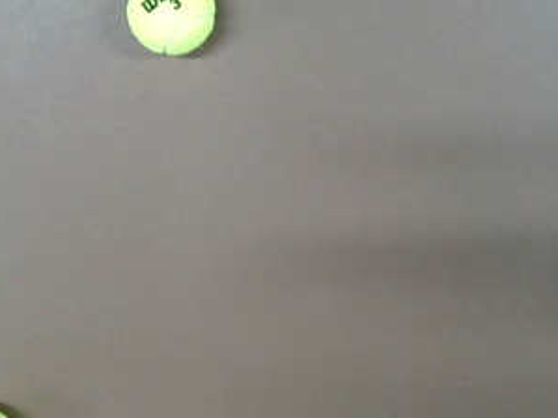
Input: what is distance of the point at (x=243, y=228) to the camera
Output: Approximately 25.1 inches.
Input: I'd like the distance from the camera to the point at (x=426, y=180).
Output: Approximately 25.0 inches.
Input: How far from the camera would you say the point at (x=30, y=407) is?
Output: Approximately 26.2 inches.
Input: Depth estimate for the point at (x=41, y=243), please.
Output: Approximately 24.8 inches.
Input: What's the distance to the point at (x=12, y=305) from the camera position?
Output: Approximately 25.3 inches.
